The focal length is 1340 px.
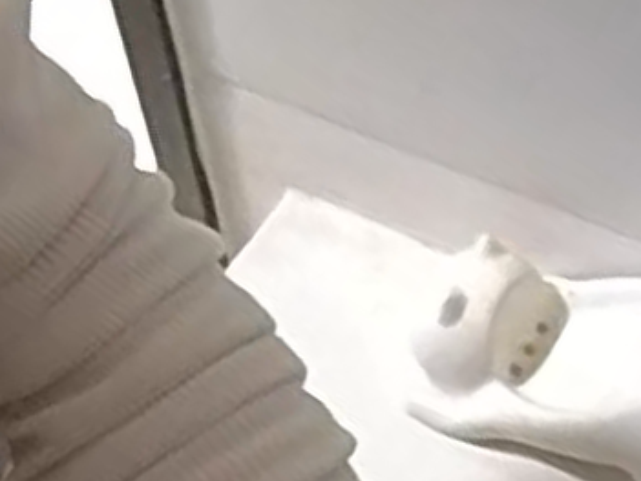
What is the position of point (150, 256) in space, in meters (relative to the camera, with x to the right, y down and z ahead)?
(-0.041, 0.004, 0.331)

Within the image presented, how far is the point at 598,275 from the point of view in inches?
21.72

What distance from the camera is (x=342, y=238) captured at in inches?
23.81

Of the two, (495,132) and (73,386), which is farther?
(495,132)

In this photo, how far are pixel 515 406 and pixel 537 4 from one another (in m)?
0.155

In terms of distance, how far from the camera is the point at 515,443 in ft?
1.720

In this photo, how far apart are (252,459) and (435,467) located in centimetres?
21.7

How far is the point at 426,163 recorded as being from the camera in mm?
564

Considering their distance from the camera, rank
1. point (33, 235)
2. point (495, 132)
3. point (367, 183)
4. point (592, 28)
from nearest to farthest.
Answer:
point (33, 235), point (592, 28), point (495, 132), point (367, 183)

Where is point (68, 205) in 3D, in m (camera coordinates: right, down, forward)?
(-0.058, -0.008, 0.315)

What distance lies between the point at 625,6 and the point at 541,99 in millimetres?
59

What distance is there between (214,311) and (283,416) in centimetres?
3.2

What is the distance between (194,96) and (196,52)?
26 millimetres

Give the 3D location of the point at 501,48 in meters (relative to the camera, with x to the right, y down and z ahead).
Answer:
(0.065, -0.069, 0.480)

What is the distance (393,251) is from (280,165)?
68 mm

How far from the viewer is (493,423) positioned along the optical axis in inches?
20.39

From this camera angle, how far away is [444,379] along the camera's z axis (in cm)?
52.8

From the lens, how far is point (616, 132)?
1.571ft

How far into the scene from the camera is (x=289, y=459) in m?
0.330

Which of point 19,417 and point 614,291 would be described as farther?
point 614,291

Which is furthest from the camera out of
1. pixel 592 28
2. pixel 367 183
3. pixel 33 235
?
pixel 367 183

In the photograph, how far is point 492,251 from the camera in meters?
0.535

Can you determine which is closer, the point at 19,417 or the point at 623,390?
the point at 19,417
